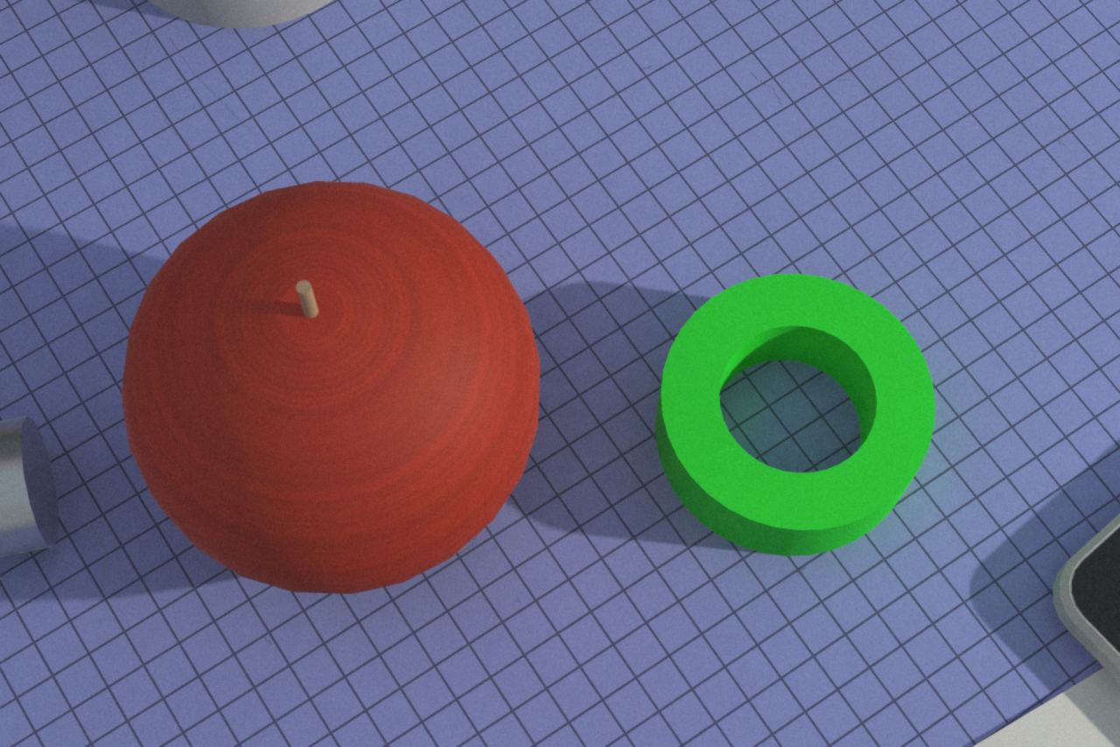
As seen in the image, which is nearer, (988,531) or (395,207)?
(395,207)

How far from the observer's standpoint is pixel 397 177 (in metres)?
0.39

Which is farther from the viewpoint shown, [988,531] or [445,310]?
[988,531]

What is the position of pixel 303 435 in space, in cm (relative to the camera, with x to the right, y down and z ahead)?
(-4.4, 1.1, 29.5)

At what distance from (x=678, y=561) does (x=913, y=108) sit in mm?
122

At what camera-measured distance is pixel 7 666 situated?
0.35m

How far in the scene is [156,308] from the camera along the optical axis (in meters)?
0.31

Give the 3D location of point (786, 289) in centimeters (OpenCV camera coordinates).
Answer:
(4.7, -1.7, 36.0)

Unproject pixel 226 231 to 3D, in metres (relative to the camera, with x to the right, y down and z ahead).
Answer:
(-0.060, -0.026, 0.311)

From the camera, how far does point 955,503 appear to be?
1.192 feet

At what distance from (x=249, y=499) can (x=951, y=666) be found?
14.7 cm

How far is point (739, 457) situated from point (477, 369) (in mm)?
67

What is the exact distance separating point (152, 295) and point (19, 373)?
0.07m

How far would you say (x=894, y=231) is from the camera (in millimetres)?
386

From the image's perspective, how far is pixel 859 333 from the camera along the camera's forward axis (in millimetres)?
356

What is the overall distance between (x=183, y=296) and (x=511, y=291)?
0.197 feet

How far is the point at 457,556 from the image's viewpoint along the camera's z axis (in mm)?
358

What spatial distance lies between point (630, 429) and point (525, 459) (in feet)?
0.15

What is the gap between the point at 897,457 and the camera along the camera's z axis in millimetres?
347

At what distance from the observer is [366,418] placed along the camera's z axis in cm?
29.6

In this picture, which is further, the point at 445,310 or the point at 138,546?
the point at 138,546
